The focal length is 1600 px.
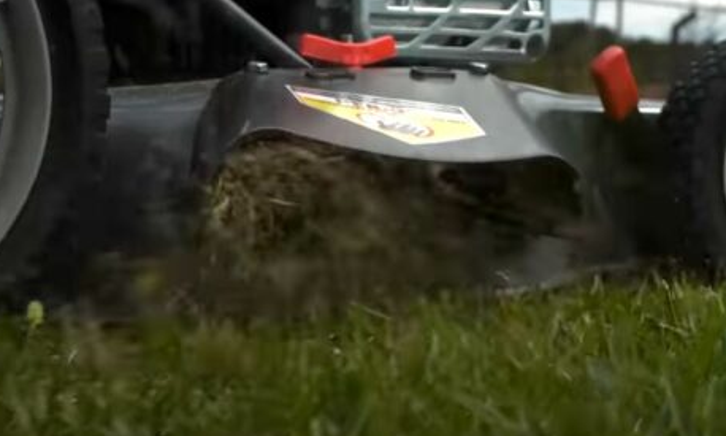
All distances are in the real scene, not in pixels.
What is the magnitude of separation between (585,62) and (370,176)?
21.5 inches

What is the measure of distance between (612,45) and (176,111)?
0.73m

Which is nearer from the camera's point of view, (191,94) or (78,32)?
(78,32)

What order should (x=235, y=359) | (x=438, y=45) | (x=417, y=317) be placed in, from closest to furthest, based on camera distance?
(x=235, y=359) < (x=417, y=317) < (x=438, y=45)

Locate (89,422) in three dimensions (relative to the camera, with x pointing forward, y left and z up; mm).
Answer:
(1408, 239, -179)

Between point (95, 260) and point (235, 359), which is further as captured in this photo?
point (95, 260)

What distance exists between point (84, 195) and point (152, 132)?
0.77ft

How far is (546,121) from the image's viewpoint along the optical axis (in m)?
2.20

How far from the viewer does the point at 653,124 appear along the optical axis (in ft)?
7.67

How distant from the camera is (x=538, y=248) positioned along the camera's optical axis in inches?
88.3

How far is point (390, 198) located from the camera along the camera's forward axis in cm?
205

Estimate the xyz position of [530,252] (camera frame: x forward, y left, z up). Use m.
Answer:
(2.23, -0.23, -0.05)

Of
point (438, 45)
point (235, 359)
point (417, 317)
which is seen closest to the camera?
point (235, 359)

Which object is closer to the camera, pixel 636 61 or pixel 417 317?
pixel 417 317

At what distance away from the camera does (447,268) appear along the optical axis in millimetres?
2116

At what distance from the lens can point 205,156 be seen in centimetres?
192

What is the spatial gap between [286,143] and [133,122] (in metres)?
0.21

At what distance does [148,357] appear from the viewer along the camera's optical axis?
162cm

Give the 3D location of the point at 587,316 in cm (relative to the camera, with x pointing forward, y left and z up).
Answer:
(196, -27, -12)

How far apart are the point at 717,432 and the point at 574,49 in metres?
2.40

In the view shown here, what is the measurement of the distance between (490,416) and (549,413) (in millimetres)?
50

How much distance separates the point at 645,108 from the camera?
2.40m

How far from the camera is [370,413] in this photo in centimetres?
136
